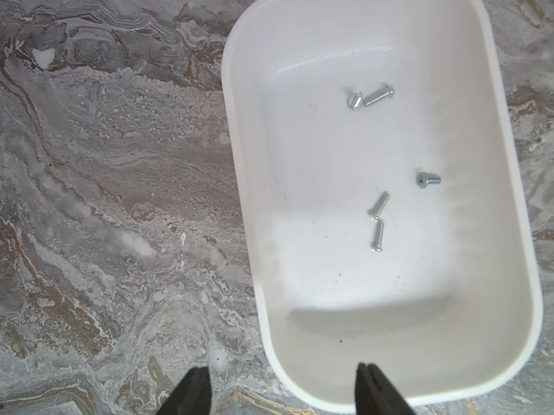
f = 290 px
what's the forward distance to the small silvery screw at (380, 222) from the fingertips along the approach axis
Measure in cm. Approx. 13.6 centimetres.
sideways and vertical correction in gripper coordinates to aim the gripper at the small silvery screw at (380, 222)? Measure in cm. 7.6 centimetres right and 2.2 centimetres down.
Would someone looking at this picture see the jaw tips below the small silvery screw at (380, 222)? Yes.
